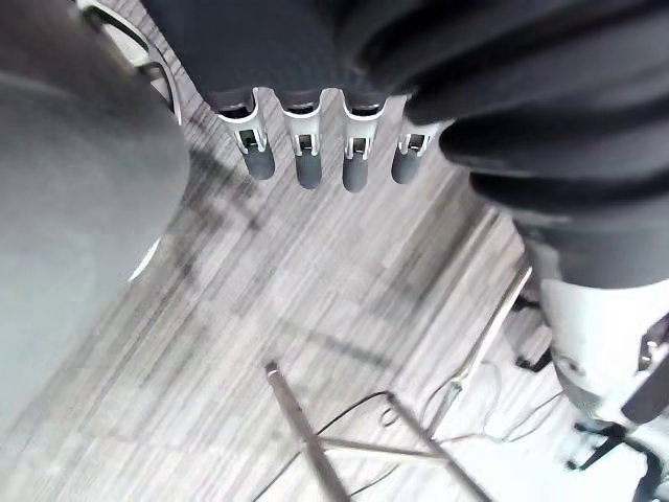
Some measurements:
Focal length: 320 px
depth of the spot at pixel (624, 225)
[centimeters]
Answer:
6.4
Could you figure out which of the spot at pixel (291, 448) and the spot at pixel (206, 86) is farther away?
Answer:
spot at pixel (291, 448)
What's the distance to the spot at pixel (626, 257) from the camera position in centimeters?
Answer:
7.4
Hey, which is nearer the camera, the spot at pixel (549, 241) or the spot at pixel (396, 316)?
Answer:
spot at pixel (549, 241)
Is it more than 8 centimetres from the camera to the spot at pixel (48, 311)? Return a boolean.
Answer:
True
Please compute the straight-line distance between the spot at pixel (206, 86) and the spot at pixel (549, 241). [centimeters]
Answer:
9.7
